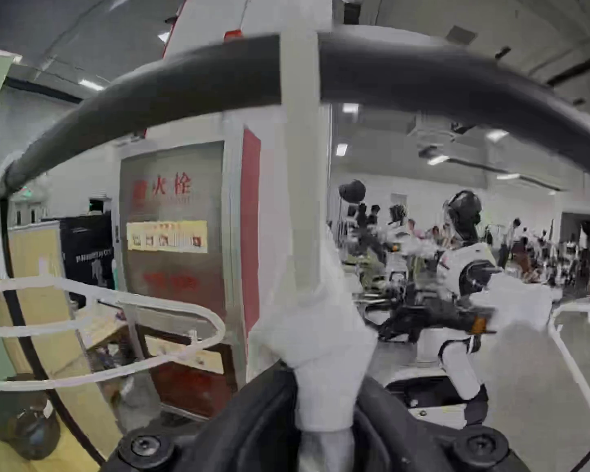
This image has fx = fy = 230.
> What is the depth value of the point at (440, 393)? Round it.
I'd say 41 inches.
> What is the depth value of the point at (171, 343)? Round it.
I'd say 36 inches.
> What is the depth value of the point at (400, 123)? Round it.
I'd say 181 inches.
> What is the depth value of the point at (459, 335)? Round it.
I'd say 36 inches.
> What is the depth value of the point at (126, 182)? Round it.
I'd say 34 inches.
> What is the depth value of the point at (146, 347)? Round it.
I'd say 38 inches.
